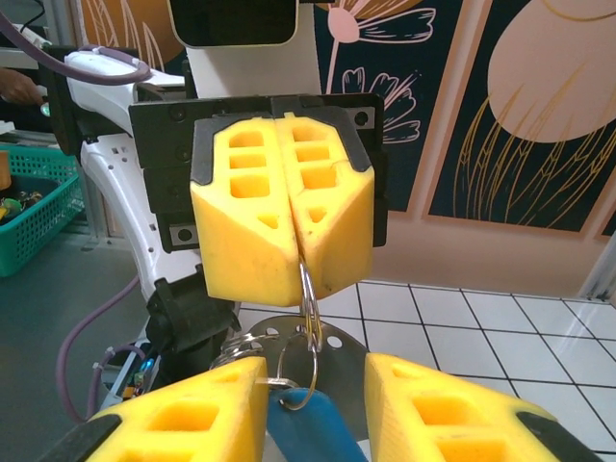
- I'd like the distance from the camera to pixel (295, 277). Tell me briefly.
- Its depth is about 3.4 in.
- Estimate the real-world distance between pixel (499, 261) and pixel (374, 411). Tell me briefly.
- My estimate is 30.8 in.
- Find out if pixel (499, 261) is farther than 10 in from the camera
- Yes
- Calculate the distance from pixel (577, 434) to pixel (402, 311). Tell me briefly.
- The distance is about 10.8 in.
